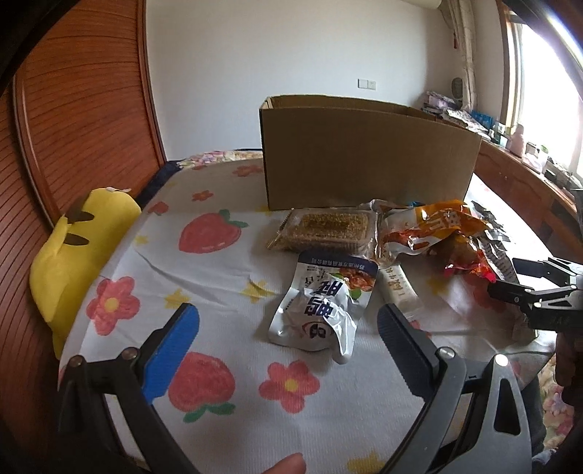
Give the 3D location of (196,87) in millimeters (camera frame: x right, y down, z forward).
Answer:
(-793, -1314, 1449)

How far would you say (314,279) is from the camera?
17.3 centimetres

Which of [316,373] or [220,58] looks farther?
[220,58]

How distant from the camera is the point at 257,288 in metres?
0.179

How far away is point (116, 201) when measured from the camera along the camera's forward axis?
39.1 centimetres

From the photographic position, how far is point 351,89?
1.556 m

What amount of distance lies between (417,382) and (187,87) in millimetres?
2153

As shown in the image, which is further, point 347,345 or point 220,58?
point 220,58

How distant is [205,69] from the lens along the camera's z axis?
135.5 centimetres

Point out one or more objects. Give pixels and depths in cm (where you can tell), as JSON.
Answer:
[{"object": "wooden wardrobe", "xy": [73, 109]}, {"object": "silver-white pouch", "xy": [321, 306], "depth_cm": 14.2}, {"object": "yellow plush toy", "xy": [80, 248]}, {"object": "open cardboard box", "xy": [364, 153], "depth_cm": 22.1}, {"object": "orange bag", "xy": [434, 226], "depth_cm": 18.8}, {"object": "white bar", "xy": [399, 288], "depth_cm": 15.5}]

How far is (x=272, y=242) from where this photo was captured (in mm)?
217

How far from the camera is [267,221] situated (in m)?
0.252

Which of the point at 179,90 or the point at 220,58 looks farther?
the point at 179,90

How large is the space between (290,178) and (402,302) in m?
0.168

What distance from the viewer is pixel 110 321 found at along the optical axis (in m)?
0.143

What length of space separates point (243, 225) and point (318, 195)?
9.2 centimetres

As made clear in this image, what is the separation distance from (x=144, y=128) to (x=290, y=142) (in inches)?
36.87

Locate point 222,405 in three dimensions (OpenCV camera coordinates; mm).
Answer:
(-41, 99, 106)
